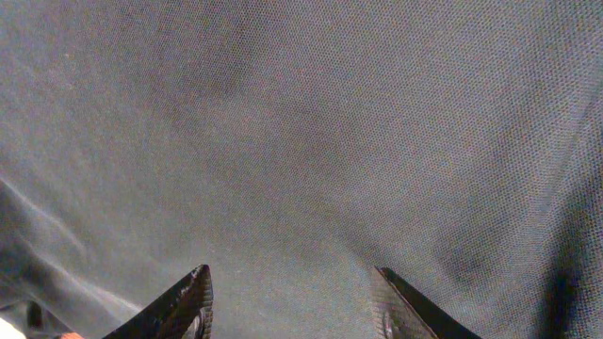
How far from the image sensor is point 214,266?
0.170 metres

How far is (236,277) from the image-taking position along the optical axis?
16.7 centimetres

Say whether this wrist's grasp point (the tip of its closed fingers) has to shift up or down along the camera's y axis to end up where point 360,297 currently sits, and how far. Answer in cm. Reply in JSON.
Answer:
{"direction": "down", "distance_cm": 2.5}

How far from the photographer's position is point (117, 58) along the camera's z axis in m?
0.142

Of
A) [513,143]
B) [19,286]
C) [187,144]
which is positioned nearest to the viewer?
[513,143]

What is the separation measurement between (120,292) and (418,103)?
23.1cm

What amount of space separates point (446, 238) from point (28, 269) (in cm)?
31.9

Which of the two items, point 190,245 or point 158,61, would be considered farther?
point 190,245

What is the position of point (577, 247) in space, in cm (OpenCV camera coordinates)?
(9.4, 2.6, 10.2)

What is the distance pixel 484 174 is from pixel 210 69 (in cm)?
11.2

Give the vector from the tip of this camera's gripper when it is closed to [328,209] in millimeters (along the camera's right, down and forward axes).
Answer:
(13, -17, 36)

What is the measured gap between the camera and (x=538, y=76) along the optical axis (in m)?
0.089

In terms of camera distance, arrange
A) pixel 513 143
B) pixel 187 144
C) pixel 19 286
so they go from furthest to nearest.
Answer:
pixel 19 286 > pixel 187 144 > pixel 513 143

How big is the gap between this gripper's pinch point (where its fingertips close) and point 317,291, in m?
0.061

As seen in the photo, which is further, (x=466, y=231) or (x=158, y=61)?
(x=158, y=61)

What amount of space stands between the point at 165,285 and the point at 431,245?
0.161 metres

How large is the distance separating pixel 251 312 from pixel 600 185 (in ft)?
0.533

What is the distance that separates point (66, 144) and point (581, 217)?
0.799 ft

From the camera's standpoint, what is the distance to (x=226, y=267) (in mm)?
167

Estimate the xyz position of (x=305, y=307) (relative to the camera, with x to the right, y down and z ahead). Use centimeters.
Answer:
(0.4, 7.1, 15.6)

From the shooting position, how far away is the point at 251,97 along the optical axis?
0.410 ft

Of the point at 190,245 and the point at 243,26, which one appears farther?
the point at 190,245

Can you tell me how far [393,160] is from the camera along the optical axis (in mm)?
114

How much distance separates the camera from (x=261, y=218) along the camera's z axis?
146mm

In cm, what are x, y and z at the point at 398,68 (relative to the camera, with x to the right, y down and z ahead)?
(3.3, -3.4, 10.2)

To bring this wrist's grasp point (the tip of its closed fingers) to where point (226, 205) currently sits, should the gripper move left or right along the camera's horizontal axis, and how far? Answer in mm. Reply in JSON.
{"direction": "left", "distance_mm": 35}

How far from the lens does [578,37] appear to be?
3.28 inches
